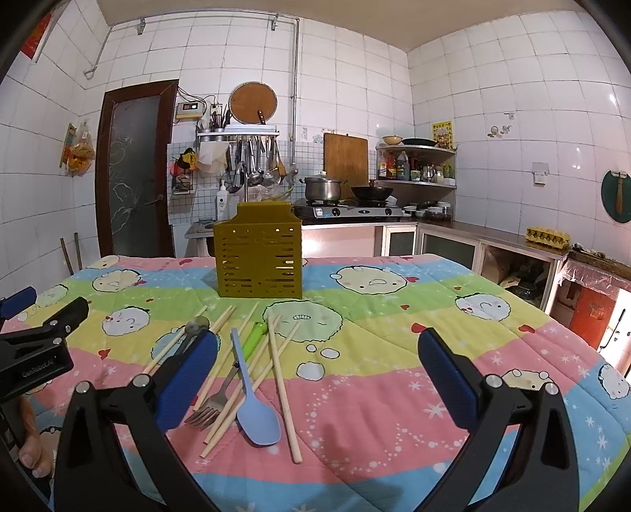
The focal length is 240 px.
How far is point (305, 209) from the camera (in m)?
1.511
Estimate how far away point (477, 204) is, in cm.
168.1
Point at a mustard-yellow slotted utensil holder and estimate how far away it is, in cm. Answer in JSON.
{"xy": [258, 256], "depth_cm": 39.8}
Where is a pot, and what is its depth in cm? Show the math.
Location: (322, 189)
Endpoints: (321, 201), (322, 176)
Apparent size = √((322 - 321)² + (201 - 176)²) = 25 px
Physical size ≈ 16.3 cm
Distance = focal length · physical size / apparent size = 240 · 16.3 / 25 = 156.5 cm
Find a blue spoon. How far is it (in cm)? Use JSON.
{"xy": [252, 405], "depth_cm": 17.5}
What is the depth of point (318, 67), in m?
1.619
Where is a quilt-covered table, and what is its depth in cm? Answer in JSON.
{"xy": [394, 347], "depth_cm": 26.7}
